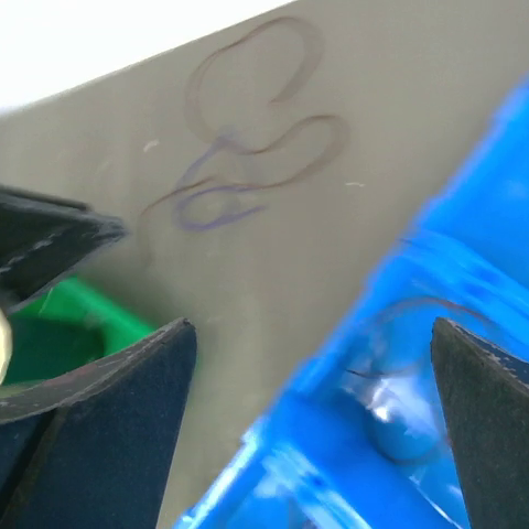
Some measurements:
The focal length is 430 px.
Looking through the camera, the blue two-part bin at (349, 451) is about 30.3cm away.
Measured sideways from the fingers, the position of the blue two-part bin is 2.2cm to the right.
